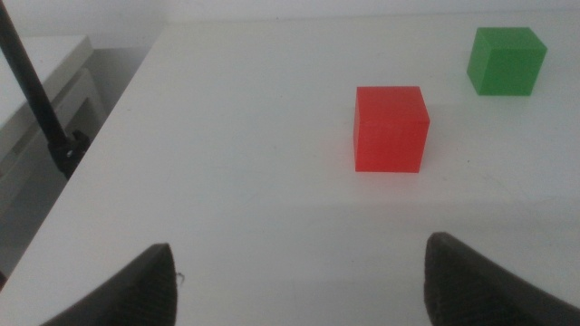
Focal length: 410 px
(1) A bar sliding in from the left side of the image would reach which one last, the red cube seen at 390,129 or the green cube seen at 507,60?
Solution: the green cube
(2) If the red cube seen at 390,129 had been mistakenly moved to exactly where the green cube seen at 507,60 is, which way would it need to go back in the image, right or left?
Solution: left
